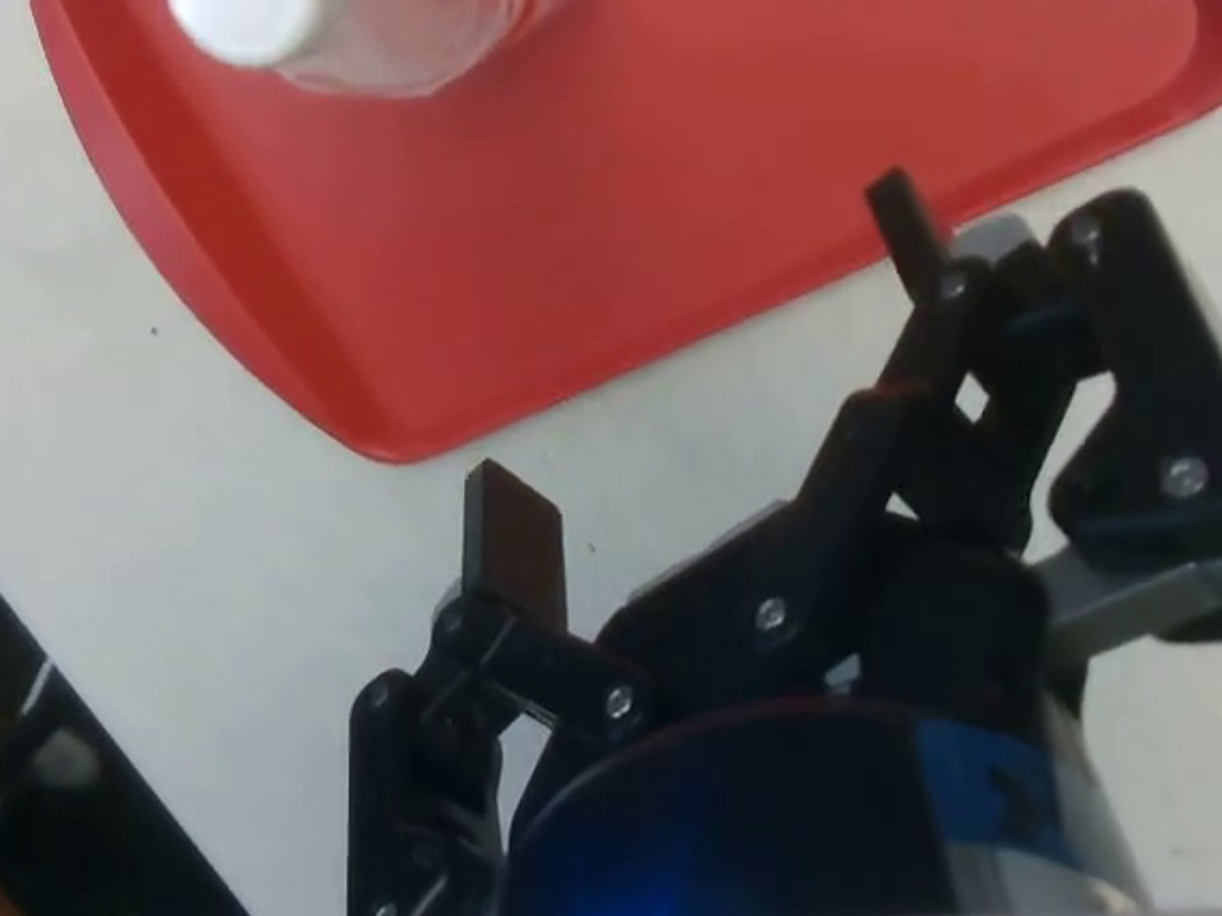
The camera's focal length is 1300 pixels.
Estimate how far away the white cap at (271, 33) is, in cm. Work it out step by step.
Real span ≈ 2.6 cm
Endpoints: (187, 33), (328, 33)
Apparent span = 328 − 187 = 141 px
Depth = focal length × real span ÷ apparent span = 1300 × 2.6 ÷ 141 = 24.0 cm
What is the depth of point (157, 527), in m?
0.606
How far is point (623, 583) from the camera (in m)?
0.559
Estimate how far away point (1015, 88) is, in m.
0.428
